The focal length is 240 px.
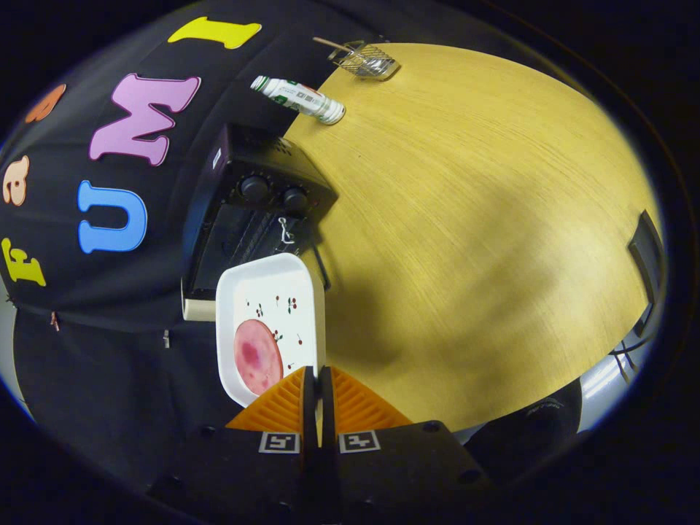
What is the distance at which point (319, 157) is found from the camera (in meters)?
0.45

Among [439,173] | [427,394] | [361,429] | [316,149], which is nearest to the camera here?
[361,429]

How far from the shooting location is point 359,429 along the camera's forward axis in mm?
74

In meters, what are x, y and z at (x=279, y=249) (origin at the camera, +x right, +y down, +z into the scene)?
(-0.125, -0.028, 0.413)

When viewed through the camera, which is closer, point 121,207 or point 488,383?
point 488,383

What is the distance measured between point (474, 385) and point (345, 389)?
0.544 ft

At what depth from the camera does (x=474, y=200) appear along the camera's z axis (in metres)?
0.23

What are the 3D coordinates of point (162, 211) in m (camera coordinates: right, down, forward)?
(-0.630, -0.212, 0.618)

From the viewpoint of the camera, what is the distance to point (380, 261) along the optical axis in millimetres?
308

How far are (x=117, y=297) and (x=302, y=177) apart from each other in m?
1.08

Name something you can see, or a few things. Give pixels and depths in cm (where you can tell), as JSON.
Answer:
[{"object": "white tray", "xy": [270, 306], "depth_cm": 18.8}, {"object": "oven", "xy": [252, 211]}, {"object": "bottle", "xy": [300, 98], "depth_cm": 32.8}, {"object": "wire rack", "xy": [364, 60]}, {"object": "pink ham slice", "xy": [257, 356]}, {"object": "black cloth wall", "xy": [88, 343]}]

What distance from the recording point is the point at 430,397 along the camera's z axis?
8.56 inches

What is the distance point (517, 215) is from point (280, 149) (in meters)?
0.36

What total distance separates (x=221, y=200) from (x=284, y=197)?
86mm

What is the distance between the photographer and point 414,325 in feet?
0.84

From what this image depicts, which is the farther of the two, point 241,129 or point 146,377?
point 146,377

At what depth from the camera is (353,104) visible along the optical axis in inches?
15.47

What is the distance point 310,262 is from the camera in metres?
0.40
